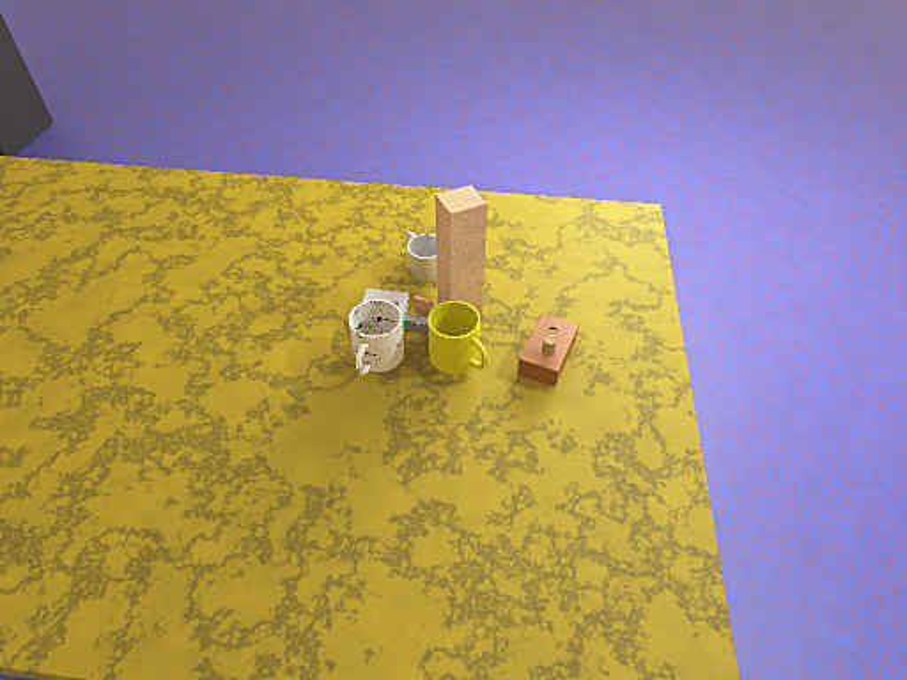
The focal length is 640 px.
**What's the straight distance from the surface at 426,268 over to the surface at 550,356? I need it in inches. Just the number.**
12

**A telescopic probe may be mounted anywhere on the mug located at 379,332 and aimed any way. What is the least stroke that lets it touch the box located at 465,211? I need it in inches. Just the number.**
4

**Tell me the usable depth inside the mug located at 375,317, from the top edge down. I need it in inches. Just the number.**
3

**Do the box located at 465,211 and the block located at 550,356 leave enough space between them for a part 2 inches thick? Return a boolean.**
True

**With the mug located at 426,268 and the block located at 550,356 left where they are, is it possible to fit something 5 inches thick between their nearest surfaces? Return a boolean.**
True

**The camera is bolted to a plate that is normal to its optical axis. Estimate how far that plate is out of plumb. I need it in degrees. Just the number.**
47

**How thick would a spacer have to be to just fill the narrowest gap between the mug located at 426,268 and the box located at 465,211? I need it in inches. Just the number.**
2

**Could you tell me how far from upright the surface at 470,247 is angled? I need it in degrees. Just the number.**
0

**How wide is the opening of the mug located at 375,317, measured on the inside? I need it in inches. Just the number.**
3

